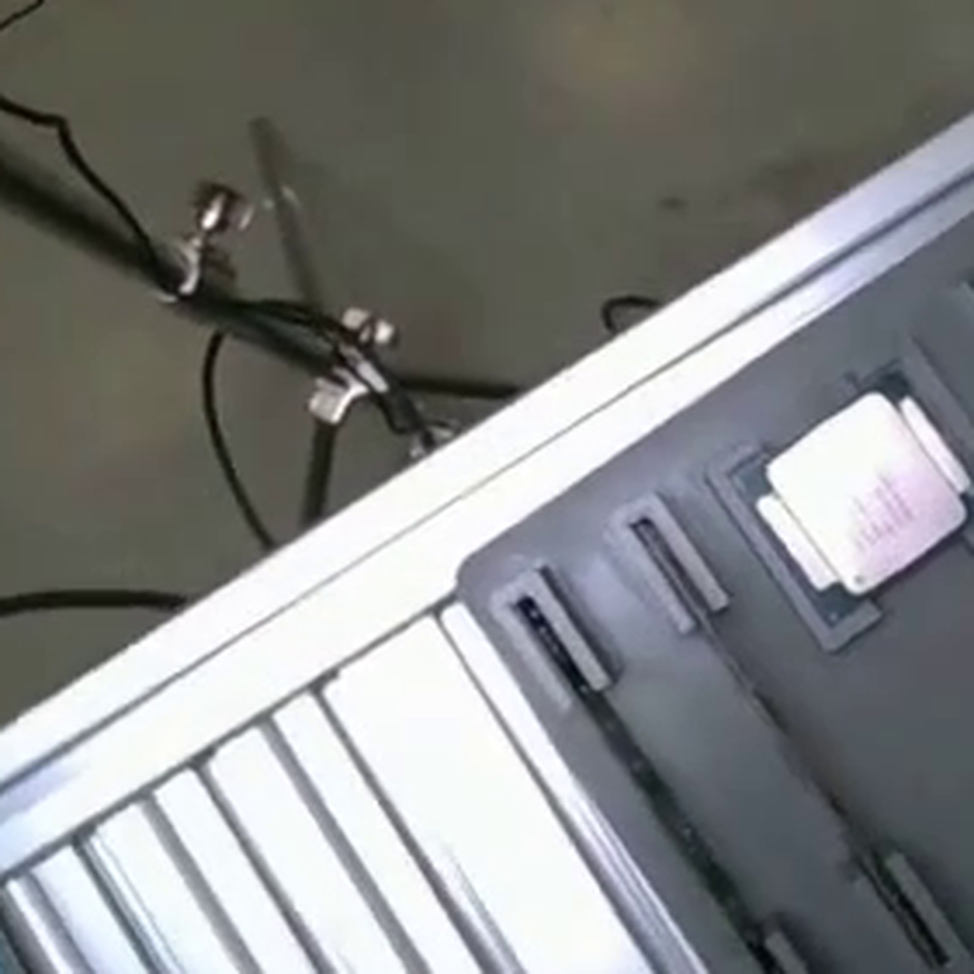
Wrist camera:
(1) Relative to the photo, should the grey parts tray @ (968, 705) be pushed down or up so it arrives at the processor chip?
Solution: up
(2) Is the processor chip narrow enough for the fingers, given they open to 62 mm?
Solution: yes
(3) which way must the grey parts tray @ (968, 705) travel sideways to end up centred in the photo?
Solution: left
